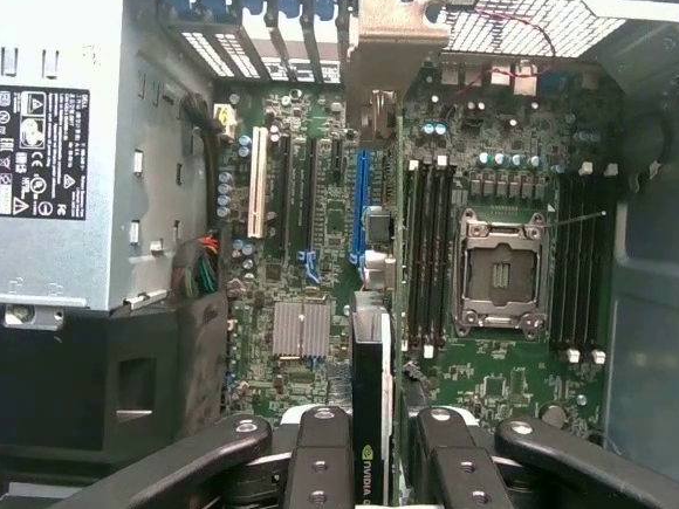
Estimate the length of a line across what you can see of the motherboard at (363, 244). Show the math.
Actual size ≈ 31.1 cm
Opposite edges: (221, 238), (610, 255)
Size in the image = √((610 - 221)² + (255 - 238)²) = 389 px
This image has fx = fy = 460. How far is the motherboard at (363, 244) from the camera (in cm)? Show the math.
Depth = focal length × actual size / size in the image = 460 × 31.1 / 389 = 36.8 cm
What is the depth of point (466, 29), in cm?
29.5
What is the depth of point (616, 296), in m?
0.365
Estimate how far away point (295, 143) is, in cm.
36.9
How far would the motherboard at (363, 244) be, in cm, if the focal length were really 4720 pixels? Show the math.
Depth = focal length × actual size / size in the image = 4720 × 31.1 / 389 = 377.4 cm
